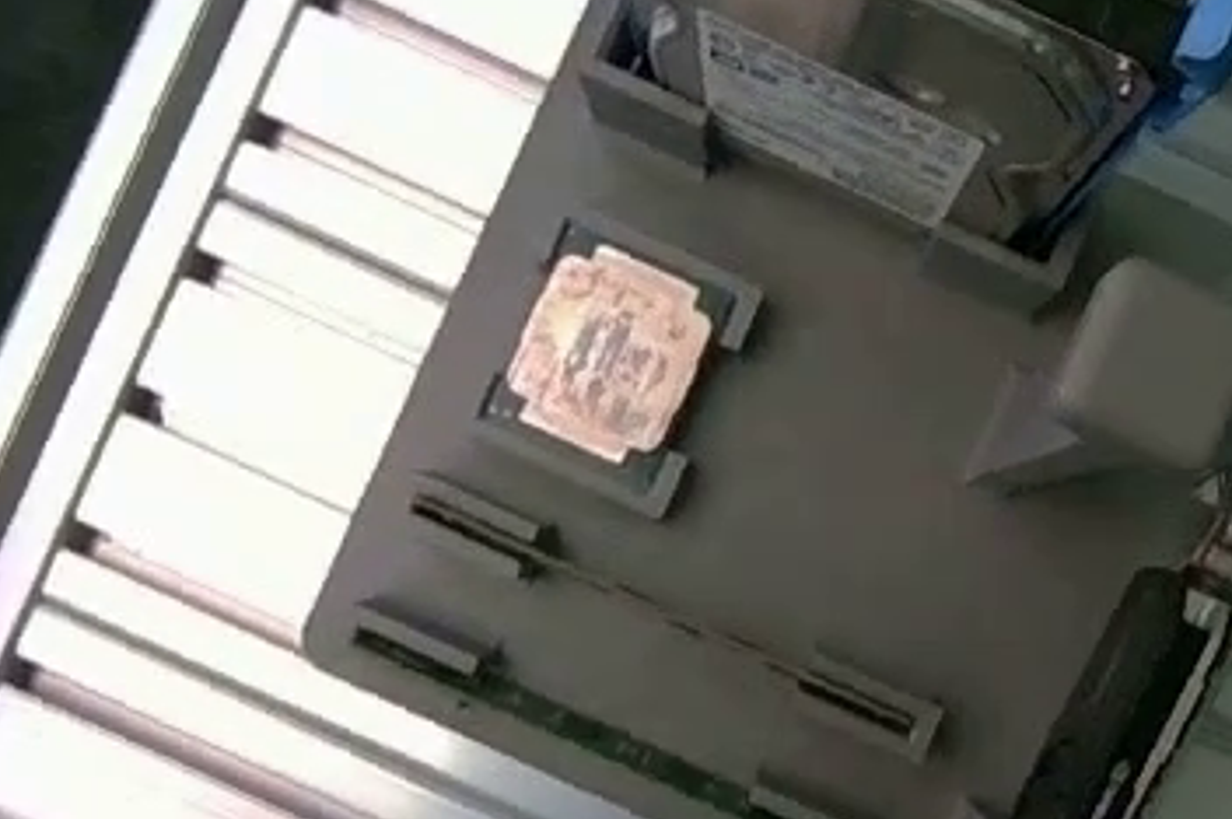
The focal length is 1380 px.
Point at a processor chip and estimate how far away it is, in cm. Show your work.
Pixel: (614, 334)
Endpoints: (568, 441), (650, 267)
Size in the image = sqrt((650 - 568)**2 + (441 - 267)**2) = 192 px
True size ~ 4.9 cm
Distance from the camera = focal length * true size / size in the image = 1380 * 4.9 / 192 = 35.2 cm
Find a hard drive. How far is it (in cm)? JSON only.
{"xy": [894, 26], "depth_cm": 23.4}
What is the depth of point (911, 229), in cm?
34.9
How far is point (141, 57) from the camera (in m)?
0.365
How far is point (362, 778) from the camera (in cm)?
37.1
